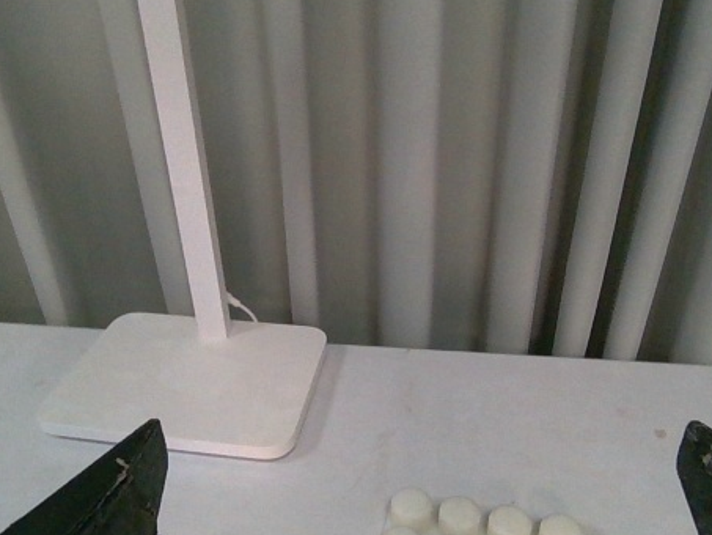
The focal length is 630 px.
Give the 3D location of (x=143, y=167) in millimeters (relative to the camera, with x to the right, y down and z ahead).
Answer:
(-189, -89, 562)

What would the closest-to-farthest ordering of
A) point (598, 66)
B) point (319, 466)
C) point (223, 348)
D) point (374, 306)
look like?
point (319, 466)
point (598, 66)
point (223, 348)
point (374, 306)

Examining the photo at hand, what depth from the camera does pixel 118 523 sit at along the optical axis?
0.081 meters

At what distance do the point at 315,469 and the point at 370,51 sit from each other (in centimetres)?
32.8

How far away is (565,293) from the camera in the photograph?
1.824ft

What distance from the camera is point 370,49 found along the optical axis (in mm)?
511

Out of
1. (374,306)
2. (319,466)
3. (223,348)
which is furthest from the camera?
(374,306)

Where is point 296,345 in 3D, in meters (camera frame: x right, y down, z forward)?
(-0.052, 0.068, 0.540)

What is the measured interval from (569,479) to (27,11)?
1.856 feet

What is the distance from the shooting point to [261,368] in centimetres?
51.0

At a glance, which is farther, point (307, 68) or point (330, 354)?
point (330, 354)

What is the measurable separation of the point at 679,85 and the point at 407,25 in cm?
20.4

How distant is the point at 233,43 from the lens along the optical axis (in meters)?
0.524

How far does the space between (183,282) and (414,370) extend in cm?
24.4

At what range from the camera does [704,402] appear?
19.56 inches

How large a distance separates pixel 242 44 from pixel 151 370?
278mm

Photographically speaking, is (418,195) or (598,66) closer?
(598,66)

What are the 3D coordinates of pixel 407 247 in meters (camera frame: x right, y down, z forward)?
(0.046, -0.017, 0.560)

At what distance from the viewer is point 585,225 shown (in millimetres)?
518

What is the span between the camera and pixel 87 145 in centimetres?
58.7

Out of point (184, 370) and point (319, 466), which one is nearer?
point (319, 466)

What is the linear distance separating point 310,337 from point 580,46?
0.321 metres

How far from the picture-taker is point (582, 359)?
0.548 meters
